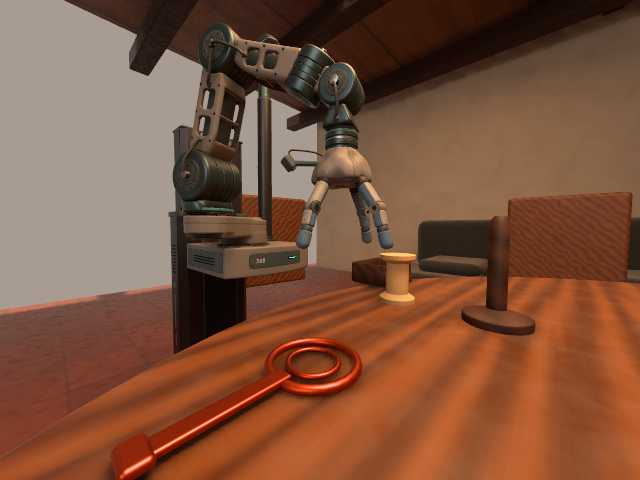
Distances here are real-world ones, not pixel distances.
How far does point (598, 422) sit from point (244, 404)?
26.1 centimetres

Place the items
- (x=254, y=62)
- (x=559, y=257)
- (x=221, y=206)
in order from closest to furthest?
(x=254, y=62) < (x=221, y=206) < (x=559, y=257)

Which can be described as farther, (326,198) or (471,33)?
(326,198)

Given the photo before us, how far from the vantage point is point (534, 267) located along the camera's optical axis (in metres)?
1.490

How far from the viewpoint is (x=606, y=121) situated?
2619 mm

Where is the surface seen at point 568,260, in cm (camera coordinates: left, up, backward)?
(-139.5, -11.5, -139.1)

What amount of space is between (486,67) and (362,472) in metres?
4.561

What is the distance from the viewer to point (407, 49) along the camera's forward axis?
325.6cm

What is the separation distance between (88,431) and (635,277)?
2856mm

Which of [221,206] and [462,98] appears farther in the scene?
[462,98]

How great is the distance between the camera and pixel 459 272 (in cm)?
242.7

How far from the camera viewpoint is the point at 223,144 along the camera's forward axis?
0.559 meters

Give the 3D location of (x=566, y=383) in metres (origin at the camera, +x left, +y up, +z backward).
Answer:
(-0.226, -0.132, -0.227)

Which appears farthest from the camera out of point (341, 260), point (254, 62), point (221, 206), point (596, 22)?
point (341, 260)

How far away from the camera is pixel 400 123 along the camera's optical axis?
162.81 inches

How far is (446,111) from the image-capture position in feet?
11.997

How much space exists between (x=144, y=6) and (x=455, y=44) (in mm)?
3581

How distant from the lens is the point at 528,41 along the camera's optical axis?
277.5cm

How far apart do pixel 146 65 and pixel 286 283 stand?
3.482m

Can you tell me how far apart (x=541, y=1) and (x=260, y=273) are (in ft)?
13.147

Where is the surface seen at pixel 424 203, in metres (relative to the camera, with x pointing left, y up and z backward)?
(-1.652, 0.577, -3.916)

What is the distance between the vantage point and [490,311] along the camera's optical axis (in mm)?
362

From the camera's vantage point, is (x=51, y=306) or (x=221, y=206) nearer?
(x=221, y=206)
